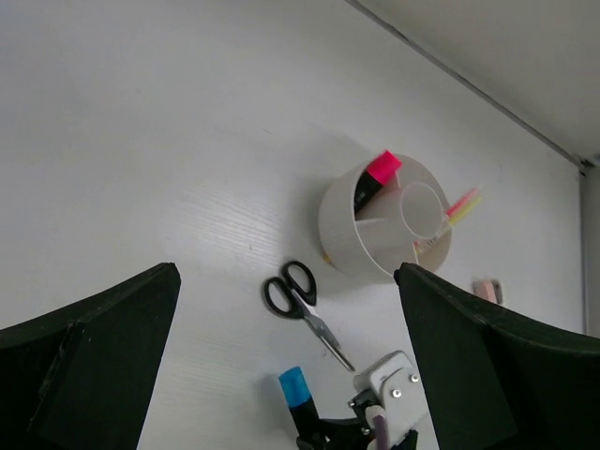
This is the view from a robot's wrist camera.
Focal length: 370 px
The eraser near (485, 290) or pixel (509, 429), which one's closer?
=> pixel (509, 429)
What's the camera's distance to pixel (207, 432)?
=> about 35.9 cm
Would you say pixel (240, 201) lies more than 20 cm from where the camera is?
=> yes
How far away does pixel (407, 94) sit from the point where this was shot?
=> about 58.8 cm
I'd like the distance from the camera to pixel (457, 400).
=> about 9.6 cm
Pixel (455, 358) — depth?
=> about 9.7 cm
